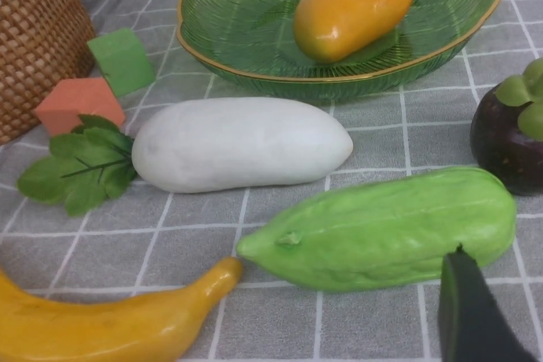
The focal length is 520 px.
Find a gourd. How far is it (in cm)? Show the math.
Position in the image: (384, 231)
Edges: (248, 260), (516, 208)
Size in the image = sqrt((516 - 248)**2 + (260 - 208)**2) = 273 px
Actual size ~ 12.2 cm
Depth = focal length * actual size / size in the image = 520 * 12.2 / 273 = 23.2 cm
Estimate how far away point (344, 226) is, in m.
0.23
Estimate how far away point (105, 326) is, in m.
0.22
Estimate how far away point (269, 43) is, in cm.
43.5
